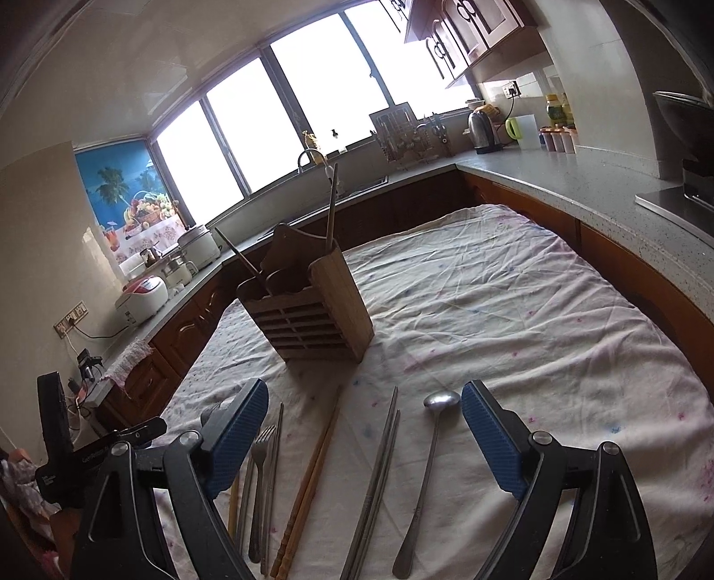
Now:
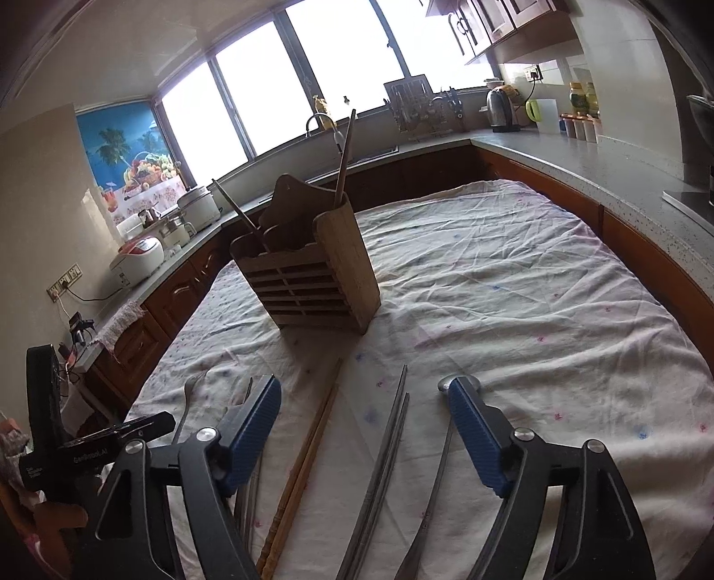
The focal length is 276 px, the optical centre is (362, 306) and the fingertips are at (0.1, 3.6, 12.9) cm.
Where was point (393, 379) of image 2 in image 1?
[386, 400]
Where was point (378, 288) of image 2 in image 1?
[370, 321]
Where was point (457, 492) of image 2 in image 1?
[443, 490]
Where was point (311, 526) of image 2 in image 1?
[319, 528]
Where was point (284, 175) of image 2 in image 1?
[280, 225]
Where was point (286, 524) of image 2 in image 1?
[298, 528]
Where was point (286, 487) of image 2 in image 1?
[297, 496]
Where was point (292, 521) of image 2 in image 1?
[303, 525]
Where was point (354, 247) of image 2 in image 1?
[346, 287]
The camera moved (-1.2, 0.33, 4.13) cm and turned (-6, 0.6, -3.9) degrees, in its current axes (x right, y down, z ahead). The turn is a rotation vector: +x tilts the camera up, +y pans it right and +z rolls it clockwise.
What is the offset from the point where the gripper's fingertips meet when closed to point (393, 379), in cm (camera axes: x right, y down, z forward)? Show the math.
Match in image 1: (386, 400)
Lens distortion: small
With the camera's turn undone = (386, 400) rotated by (6, -0.6, 3.9) degrees = (377, 370)
Disparity in x = 377 - 393 = -16 px
Pixels from centre = 377 - 362 = 15 px
Depth = (focal length * move right - pixels from centre * move ahead) / disparity = (276 * (-1.2) - 15 * 4.13) / (-16) = (-331.2 - 61.95) / (-16) = -393.15 / (-16) = 24.6 cm
Right of the camera ≈ 2.9 cm
Down from the camera ≈ 6.8 cm
Offset = (right, down, depth) - fingertips = (2.9, 6.8, 24.6) - (0.1, 3.6, 12.9) = (2.8, 3.2, 11.7) cm
Between the fingers? no
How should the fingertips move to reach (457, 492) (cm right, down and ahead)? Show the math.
Match in image 1: (443, 490)
Lens distortion: significant, but it mostly cancels in the depth
With the camera's turn undone = (443, 490) rotated by (6, -0.6, 3.9) degrees = (424, 455)
Disparity in y = 455 - 492 = -37 px
Pixels from centre = 455 - 306 = 149 px
Depth = (focal length * move down - pixels from centre * move ahead) / disparity = (276 * 0.33 - 149 * 4.13) / (-37) = (91.08 - 615.37) / (-37) = -524.29 / (-37) = 14.2 cm
Right of the camera ≈ 6.2 cm
Down from the camera ≈ 12.2 cm
Offset = (right, down, depth) - fingertips = (6.2, 12.2, 14.2) - (0.1, 3.6, 12.9) = (6.1, 8.6, 1.3) cm
Between the fingers? no
